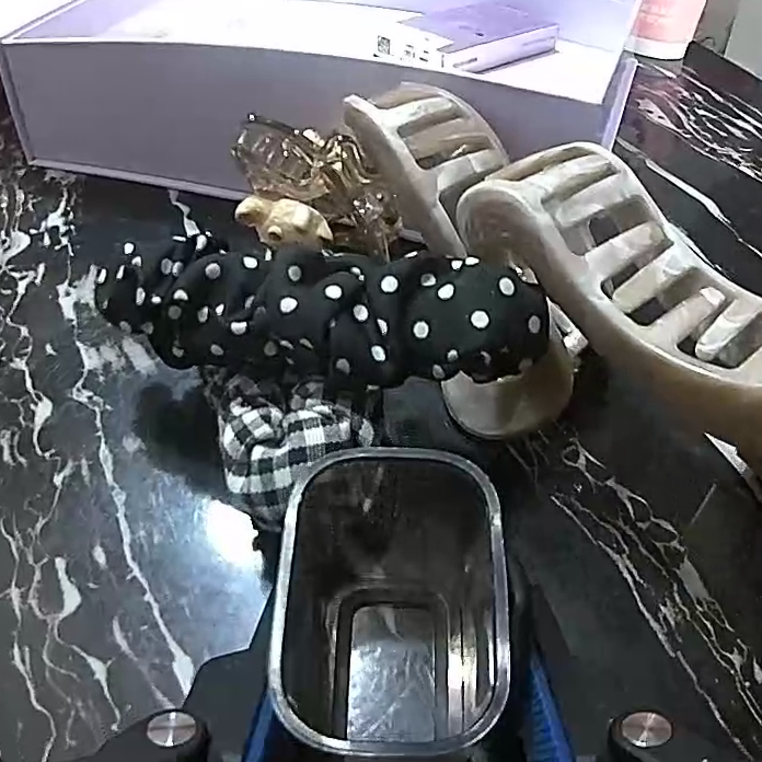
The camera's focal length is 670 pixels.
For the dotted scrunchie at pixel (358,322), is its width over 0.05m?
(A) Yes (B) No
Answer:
B
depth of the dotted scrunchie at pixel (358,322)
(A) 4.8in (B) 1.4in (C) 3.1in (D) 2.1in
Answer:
A
